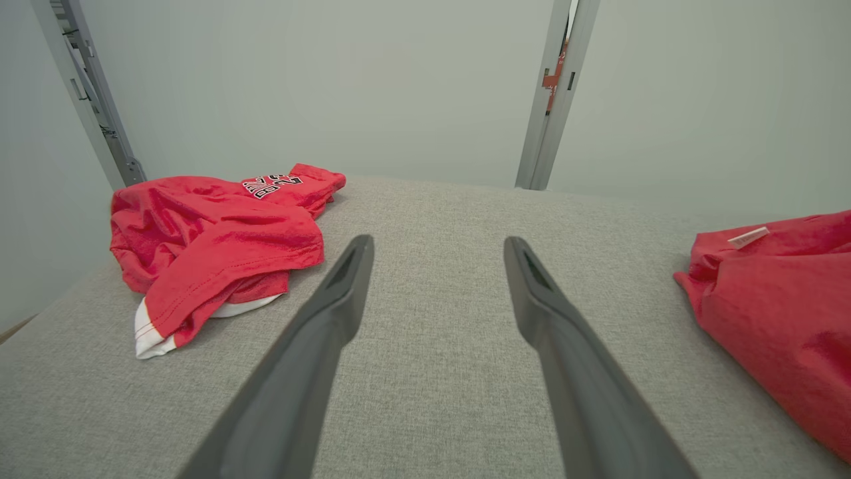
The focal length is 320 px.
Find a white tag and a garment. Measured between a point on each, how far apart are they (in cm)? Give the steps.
White tag: pixel (740, 241), depth ≈ 25.5 cm
Garment: pixel (214, 237), depth ≈ 24.8 cm
Difference in the image plane ≈ 42.2 cm
Depth difference = 25.5 − 24.8 = 0.7 cm
Straight-line distance = √(difference in the image plane² + depth difference²) = √(42.2² + 0.7²) = 42.2 cm
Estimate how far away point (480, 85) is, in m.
0.663
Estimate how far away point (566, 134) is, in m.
0.702
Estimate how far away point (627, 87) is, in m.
0.643
